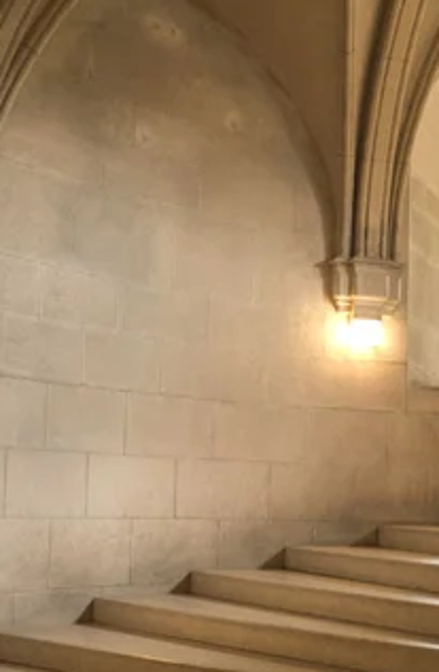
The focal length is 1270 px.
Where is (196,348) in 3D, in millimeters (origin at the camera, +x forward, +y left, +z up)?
(7316, 133, -73)

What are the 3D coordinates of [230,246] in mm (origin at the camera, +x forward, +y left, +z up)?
(7460, -63, 522)

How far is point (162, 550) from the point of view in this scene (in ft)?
23.1

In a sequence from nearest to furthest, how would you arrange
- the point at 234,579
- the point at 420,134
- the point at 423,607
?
1. the point at 423,607
2. the point at 234,579
3. the point at 420,134

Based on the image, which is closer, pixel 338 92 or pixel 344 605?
pixel 344 605

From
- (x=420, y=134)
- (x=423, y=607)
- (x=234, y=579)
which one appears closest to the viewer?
(x=423, y=607)

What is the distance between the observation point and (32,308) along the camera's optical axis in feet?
22.0

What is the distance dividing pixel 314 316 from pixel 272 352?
0.35 meters

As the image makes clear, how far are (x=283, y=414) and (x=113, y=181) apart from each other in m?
1.67

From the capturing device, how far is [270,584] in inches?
248

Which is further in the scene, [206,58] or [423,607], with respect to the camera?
[206,58]

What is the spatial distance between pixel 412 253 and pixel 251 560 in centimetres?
215

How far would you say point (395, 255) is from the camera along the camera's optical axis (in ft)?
24.9

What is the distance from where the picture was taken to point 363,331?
7561 millimetres

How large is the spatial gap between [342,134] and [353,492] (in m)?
2.11

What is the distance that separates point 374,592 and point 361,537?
5.18 feet

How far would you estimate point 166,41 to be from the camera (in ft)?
24.3

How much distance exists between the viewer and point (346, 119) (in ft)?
24.2

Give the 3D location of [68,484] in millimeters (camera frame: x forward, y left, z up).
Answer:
(6742, 792, -782)

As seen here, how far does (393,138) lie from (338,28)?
70 centimetres

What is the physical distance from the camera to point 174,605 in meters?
6.37

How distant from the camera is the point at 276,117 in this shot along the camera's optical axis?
7627 millimetres

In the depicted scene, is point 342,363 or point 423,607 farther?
point 342,363
